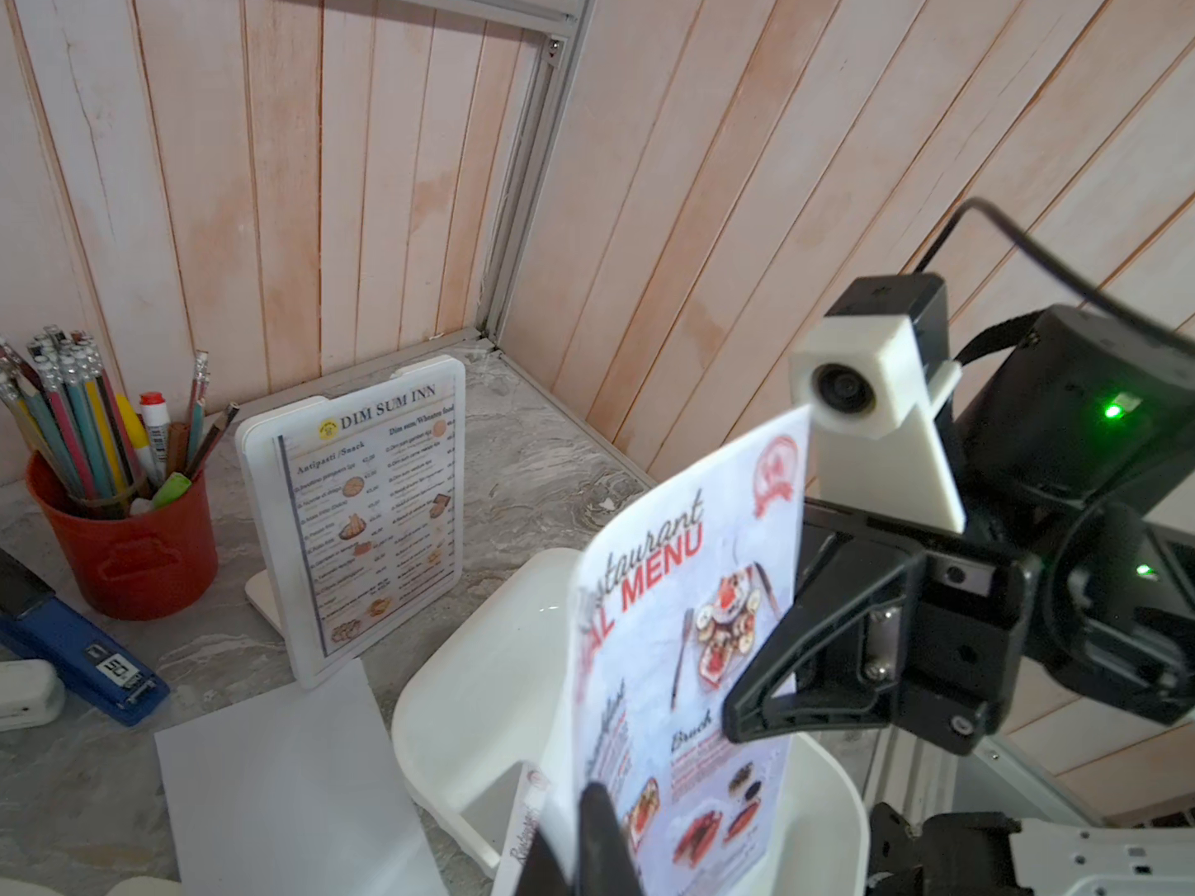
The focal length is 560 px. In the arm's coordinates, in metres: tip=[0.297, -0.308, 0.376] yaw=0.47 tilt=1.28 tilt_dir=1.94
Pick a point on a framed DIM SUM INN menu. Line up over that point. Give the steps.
Framed DIM SUM INN menu: pixel (352, 464)
Going straight down, the gripper lands at: (578, 808)
Gap right in the image ≈ -0.096 m
Gap up in the image ≈ 0.244 m
Image right, in the arm's axes = (cos(yaw), sin(yaw)) = (cos(0.47), sin(0.47)) = (0.892, 0.453)
Image up, in the arm's axes = (-sin(yaw), cos(yaw)) = (-0.453, 0.892)
Move = gap right × image right + gap up × image up = -0.096 × (0.892, 0.453) + 0.244 × (-0.453, 0.892) = (-0.196, 0.174) m
Target = tip + move = (0.297, -0.308) + (-0.196, 0.174) = (0.101, -0.134) m
Length of the move = √((-0.196)² + 0.174²) = 0.262 m
Lined up before moving (within 0.02 m)? 0.262 ≥ 0.02, so no
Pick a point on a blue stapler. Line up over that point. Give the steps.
Blue stapler: pixel (11, 604)
Going straight down, the gripper lands at: (578, 808)
Gap right in the image ≈ -0.282 m
Gap up in the image ≈ 0.174 m
Image right, in the arm's axes = (cos(yaw), sin(yaw)) = (cos(0.47), sin(0.47)) = (0.892, 0.453)
Image up, in the arm's axes = (-sin(yaw), cos(yaw)) = (-0.453, 0.892)
Move = gap right × image right + gap up × image up = -0.282 × (0.892, 0.453) + 0.174 × (-0.453, 0.892) = (-0.330, 0.027) m
Target = tip + move = (0.297, -0.308) + (-0.330, 0.027) = (-0.033, -0.281) m
Length of the move = √((-0.330)² + 0.027²) = 0.331 m
Lined up before moving (within 0.02 m)? 0.331 ≥ 0.02, so no
